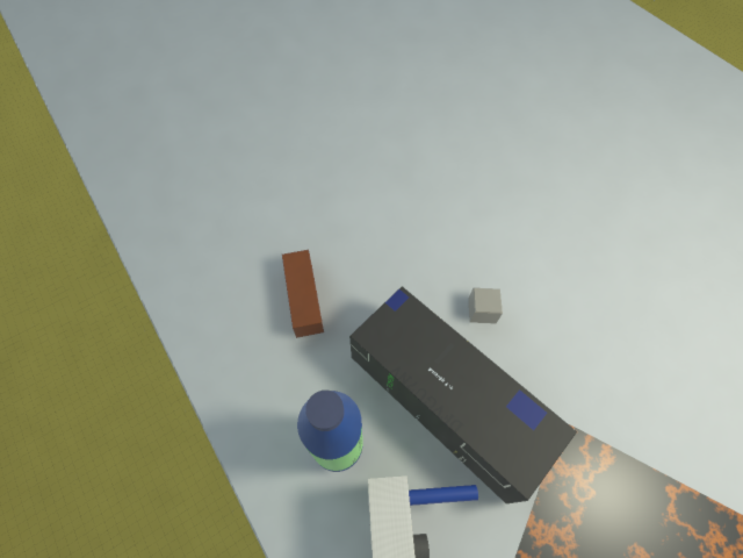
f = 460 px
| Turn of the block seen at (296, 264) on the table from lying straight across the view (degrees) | 78 |
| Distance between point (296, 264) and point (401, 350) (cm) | 19.0 |
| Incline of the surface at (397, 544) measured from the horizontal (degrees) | 0 |
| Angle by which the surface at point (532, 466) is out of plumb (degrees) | 90 |
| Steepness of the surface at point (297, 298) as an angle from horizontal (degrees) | 0 |
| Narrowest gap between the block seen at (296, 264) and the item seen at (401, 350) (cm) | 4.9 |
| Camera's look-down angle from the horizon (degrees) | 62 |
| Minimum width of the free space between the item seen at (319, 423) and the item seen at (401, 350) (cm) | 5.5 |
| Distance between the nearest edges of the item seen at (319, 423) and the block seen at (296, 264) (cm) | 10.9 |
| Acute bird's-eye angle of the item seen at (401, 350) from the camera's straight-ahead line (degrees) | 47 |
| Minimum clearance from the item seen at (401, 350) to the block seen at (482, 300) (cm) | 5.4 |
